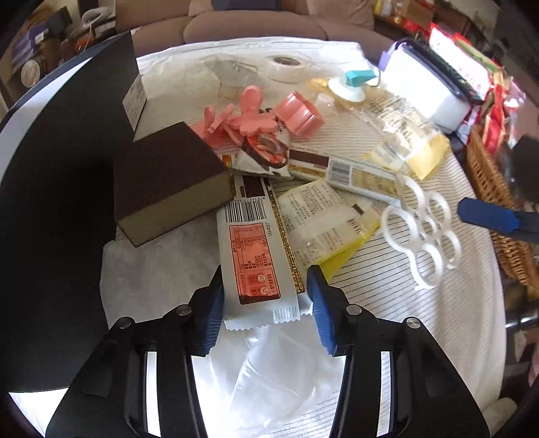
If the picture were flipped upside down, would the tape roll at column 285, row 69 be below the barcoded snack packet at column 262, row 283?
Yes.
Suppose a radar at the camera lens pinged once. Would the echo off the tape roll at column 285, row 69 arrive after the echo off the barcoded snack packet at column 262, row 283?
Yes.
